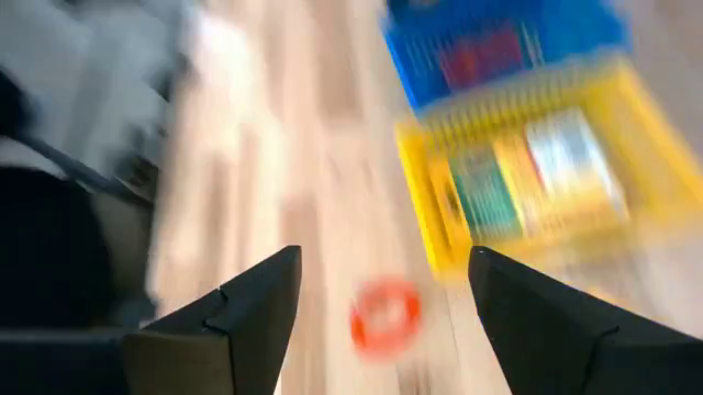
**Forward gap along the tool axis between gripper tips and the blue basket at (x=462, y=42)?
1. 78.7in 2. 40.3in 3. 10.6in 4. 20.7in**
3

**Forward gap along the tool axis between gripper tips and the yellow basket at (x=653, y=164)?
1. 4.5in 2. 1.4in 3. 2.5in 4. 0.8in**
1

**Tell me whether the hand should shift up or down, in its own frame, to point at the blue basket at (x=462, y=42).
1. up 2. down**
1

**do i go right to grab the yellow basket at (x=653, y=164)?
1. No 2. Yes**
2

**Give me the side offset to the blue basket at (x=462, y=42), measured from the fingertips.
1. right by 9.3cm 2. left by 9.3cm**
1

